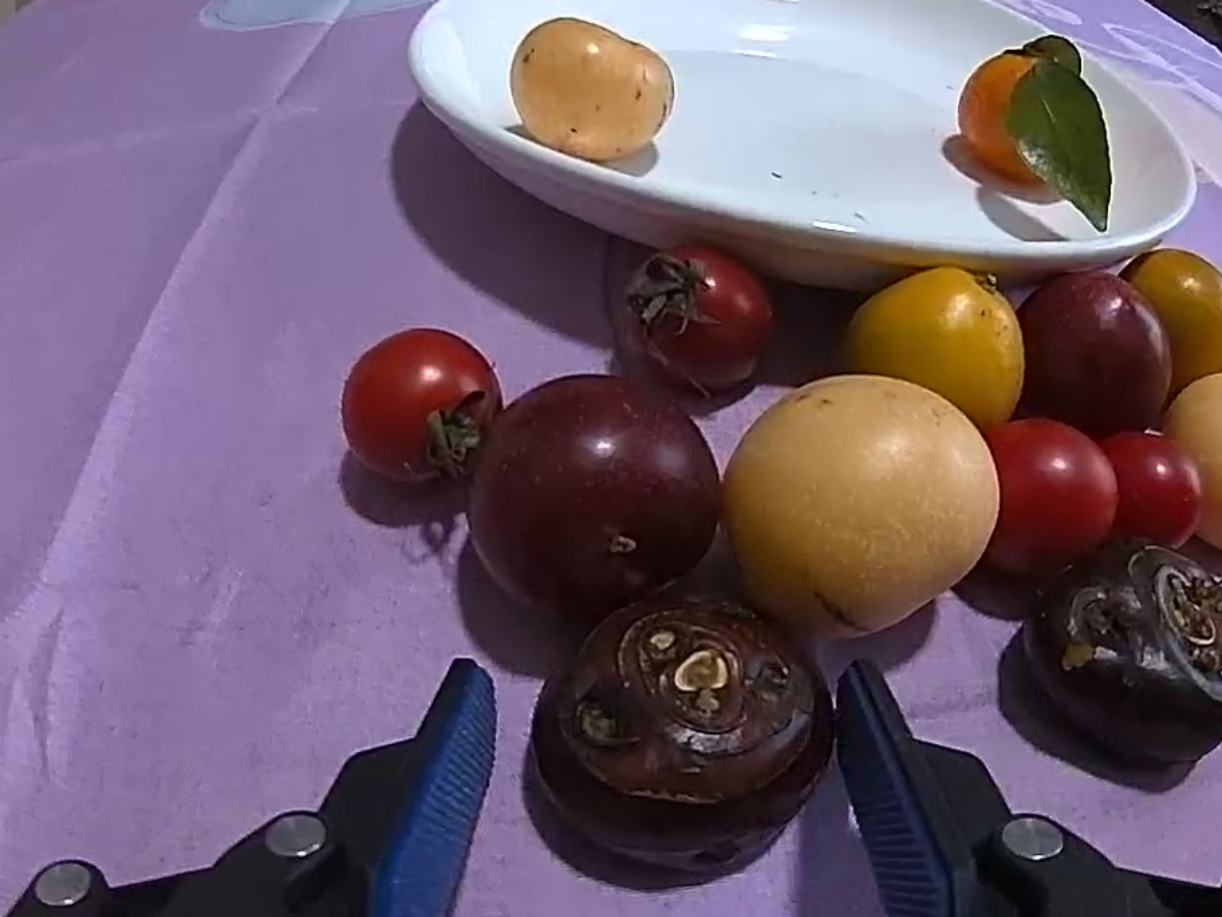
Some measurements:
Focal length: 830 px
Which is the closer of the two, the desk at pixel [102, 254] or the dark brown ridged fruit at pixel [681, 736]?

The dark brown ridged fruit is closer to the camera.

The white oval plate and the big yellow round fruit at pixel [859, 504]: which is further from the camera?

I'd go with the white oval plate.

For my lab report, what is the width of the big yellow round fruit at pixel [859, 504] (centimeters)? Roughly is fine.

The big yellow round fruit at pixel [859, 504]: about 4 centimeters.

